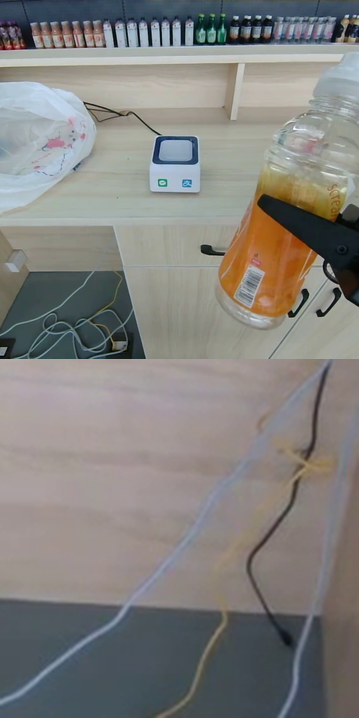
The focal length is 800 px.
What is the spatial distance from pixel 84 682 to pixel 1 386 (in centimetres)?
44.3

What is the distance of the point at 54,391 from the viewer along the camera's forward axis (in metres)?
1.028

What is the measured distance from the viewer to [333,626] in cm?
114.4

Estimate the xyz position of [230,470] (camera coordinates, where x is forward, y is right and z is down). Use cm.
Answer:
(108.6, 6.9, -8.7)

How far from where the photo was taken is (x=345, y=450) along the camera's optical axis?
1036 mm

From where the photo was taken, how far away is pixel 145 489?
1129 mm

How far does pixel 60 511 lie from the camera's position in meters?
1.173

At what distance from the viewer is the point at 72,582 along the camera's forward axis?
128.2cm

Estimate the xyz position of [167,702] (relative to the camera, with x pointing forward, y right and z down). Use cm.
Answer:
(118.5, -1.5, 23.9)

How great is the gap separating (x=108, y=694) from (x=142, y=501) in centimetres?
28.6

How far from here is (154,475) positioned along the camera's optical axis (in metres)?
1.108

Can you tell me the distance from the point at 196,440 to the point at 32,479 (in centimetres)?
23.8

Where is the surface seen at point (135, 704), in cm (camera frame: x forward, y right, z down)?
(118.4, -6.1, 24.1)

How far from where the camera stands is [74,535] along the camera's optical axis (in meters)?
1.208

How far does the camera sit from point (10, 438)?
108.8 centimetres
